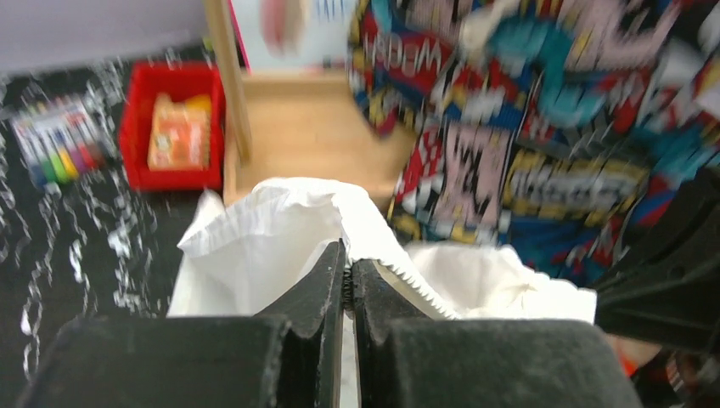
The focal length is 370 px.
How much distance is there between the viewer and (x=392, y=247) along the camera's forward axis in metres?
0.14

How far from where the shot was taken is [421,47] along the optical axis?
520 mm

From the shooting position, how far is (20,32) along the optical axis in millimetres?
562

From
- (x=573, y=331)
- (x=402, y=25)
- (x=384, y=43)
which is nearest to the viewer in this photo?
(x=573, y=331)

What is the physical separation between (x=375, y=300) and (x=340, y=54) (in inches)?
25.06

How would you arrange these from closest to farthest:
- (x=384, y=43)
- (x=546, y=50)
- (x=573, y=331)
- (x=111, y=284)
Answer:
(x=573, y=331)
(x=546, y=50)
(x=111, y=284)
(x=384, y=43)

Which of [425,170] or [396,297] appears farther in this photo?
[425,170]

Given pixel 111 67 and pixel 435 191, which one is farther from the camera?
pixel 111 67

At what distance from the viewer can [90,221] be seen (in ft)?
1.61

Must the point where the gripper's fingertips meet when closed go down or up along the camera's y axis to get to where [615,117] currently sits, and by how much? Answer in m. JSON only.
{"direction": "up", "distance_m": 0.105}

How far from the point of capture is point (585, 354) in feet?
0.10

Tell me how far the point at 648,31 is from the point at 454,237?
30.5 centimetres

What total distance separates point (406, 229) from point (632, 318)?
31.1 centimetres

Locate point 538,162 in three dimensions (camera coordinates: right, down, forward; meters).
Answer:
(0.226, -0.055, 0.444)

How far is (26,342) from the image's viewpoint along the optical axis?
1.366 ft

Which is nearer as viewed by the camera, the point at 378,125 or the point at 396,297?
the point at 396,297

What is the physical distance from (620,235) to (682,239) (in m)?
0.23

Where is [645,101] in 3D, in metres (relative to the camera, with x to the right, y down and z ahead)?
(0.264, -0.096, 0.327)

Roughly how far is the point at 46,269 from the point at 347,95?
49.9cm

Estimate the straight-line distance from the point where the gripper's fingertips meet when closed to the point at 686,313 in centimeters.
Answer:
21.8

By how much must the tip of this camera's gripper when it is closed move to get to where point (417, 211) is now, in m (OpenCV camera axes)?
(0.092, -0.013, 0.368)

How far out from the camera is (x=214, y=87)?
527mm

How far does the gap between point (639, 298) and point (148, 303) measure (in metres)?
0.49

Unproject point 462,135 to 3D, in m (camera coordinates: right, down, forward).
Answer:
(0.153, -0.102, 0.516)

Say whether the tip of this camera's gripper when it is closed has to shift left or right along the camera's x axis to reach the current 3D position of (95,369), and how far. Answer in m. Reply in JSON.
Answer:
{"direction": "left", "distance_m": 0.020}

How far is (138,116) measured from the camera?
51.0 cm

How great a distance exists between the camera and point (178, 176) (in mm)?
497
